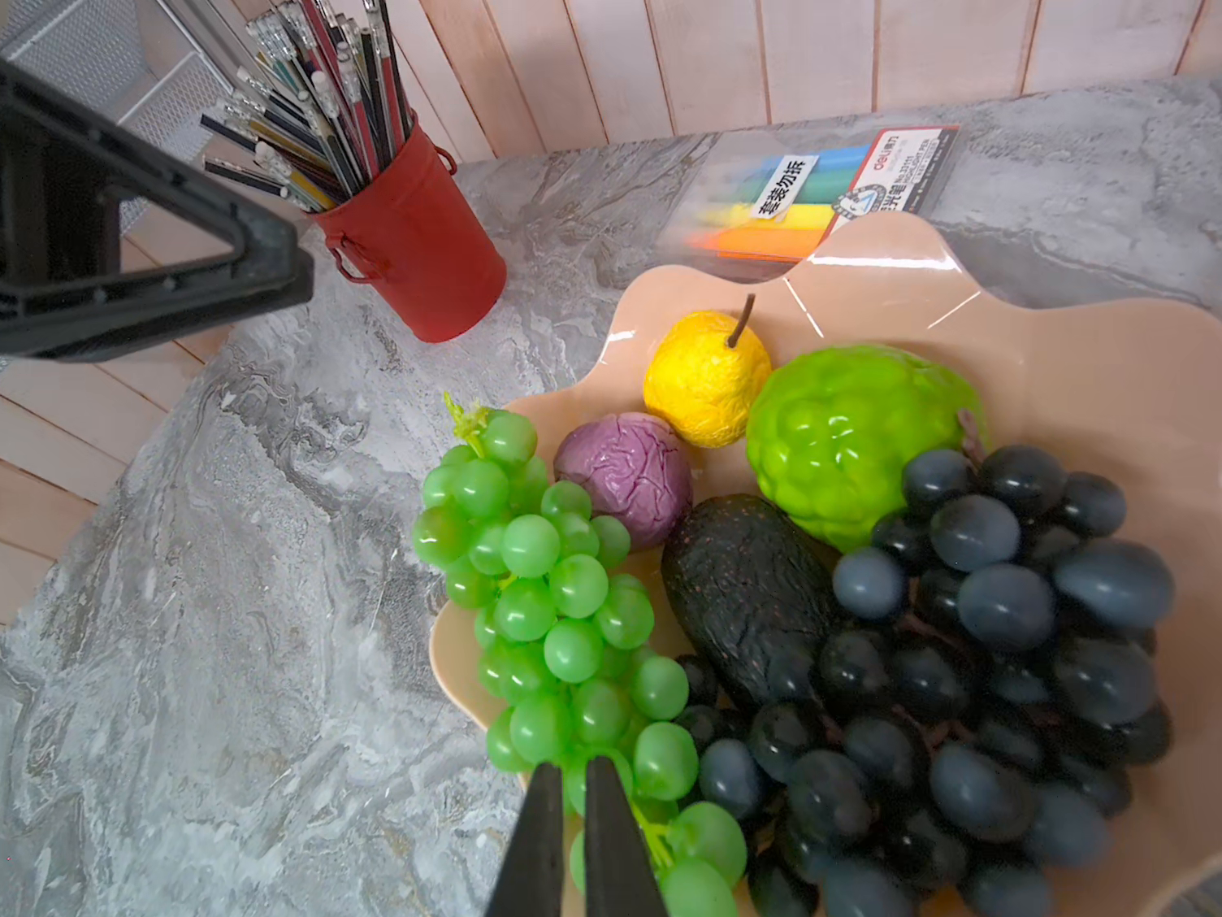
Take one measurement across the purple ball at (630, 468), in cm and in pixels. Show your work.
True size ≈ 5.1 cm
Endpoints: (584, 424), (681, 517)
Apparent size = √((681 - 584)² + (517 - 424)²) = 134 px
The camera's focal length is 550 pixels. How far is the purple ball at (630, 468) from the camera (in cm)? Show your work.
Distance = focal length · true size / apparent size = 550 · 5.1 / 134 = 20.9 cm
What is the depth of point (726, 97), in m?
0.403
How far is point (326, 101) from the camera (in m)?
0.274
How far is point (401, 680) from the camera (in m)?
0.292
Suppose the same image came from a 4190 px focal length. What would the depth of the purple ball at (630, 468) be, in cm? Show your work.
Distance = focal length · true size / apparent size = 4190 · 5.1 / 134 = 159.5 cm
